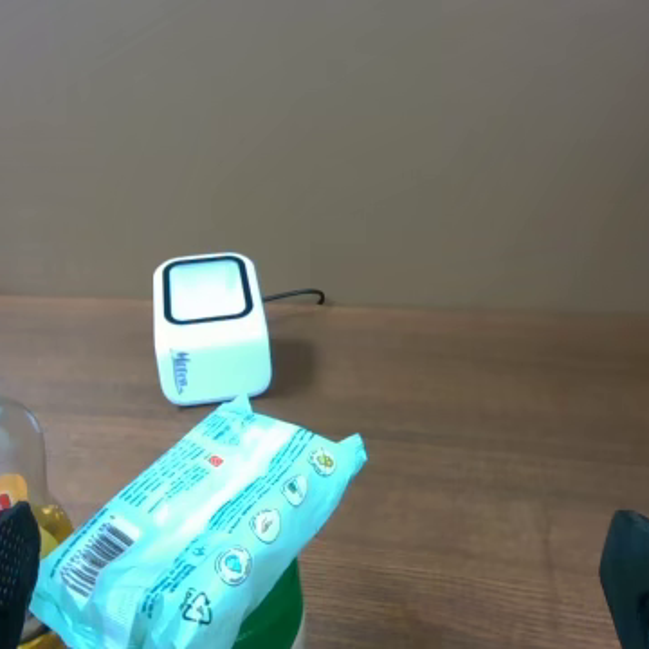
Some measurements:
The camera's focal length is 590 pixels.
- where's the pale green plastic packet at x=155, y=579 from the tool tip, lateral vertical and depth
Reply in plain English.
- That's 0.051 m left, 0.076 m down and 0.059 m forward.
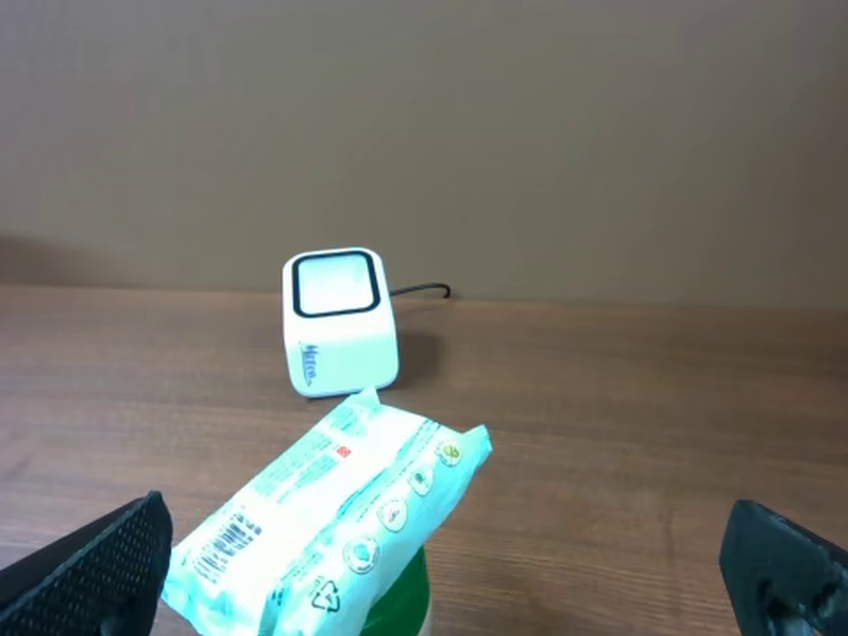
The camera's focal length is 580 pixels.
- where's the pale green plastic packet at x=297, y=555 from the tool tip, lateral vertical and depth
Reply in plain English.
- That's 0.049 m left, 0.076 m down and 0.064 m forward.
